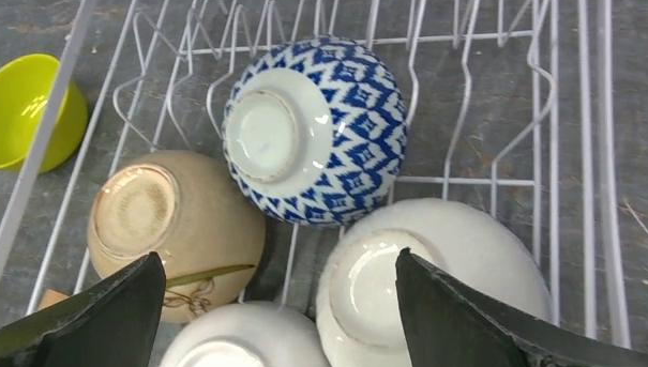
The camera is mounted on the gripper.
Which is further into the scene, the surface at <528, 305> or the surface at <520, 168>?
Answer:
The surface at <520, 168> lies farther out.
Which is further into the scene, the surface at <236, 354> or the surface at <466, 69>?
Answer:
The surface at <466, 69> lies farther out.
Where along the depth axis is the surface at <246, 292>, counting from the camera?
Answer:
Roughly 320 mm.
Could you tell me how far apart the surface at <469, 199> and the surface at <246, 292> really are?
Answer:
Somewhere around 163 mm.
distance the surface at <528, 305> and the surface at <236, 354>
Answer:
My estimate is 138 mm.
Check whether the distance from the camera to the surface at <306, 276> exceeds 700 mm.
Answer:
No
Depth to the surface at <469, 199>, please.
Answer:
311 mm from the camera.
